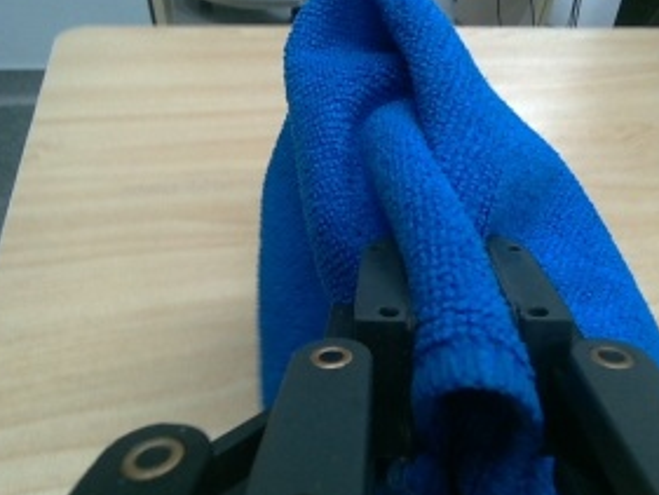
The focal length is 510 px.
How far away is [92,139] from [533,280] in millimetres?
284

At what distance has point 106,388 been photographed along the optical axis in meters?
0.194

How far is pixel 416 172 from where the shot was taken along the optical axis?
0.100 meters

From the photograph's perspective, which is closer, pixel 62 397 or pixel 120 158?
pixel 62 397

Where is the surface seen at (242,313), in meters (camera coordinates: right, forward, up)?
(-0.036, 0.221, -0.028)

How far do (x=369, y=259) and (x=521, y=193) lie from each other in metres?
0.049

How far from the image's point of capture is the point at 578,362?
6.6 centimetres

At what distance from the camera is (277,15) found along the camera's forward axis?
6.161 ft

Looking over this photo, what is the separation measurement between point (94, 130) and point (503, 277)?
0.947 feet

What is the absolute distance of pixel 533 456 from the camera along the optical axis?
7.4 centimetres

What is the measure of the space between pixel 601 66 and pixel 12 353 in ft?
1.566

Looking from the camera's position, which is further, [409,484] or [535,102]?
[535,102]

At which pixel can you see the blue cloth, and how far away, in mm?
[444, 179], 101 mm

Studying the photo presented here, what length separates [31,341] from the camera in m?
0.208

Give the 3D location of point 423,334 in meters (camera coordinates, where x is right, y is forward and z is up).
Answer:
(0.015, 0.077, -0.013)

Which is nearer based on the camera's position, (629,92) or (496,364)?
(496,364)

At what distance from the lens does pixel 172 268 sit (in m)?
0.237

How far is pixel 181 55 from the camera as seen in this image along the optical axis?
388 mm
